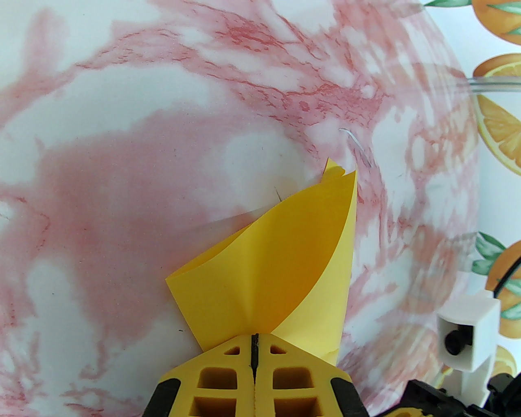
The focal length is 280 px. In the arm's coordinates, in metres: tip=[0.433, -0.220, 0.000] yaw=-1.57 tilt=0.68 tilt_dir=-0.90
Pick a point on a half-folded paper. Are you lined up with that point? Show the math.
Half-folded paper: at (276, 265)
Where the gripper would land if lowered vertically: (238, 336)
Error right in the image: about 0.008 m
Error up in the image: about 0.028 m
Image right, in the arm's axes = (cos(yaw), sin(yaw)) = (cos(-1.57), sin(-1.57)) = (0.001, -1.000)
Image up, in the arm's axes = (-sin(yaw), cos(yaw)) = (1.000, 0.001)
Move = error right * image right + error up * image up = 0.008 * (0.001, -1.000) + 0.028 * (1.000, 0.001) = (0.028, -0.008) m
Target = tip + move = (0.433, -0.220) + (0.028, -0.008) = (0.461, -0.228) m
Length of the move = sqrt(0.028^2 + (-0.008)^2) = 0.029 m
Lined up (within 0.02 m)? 0.029 >= 0.02, so no
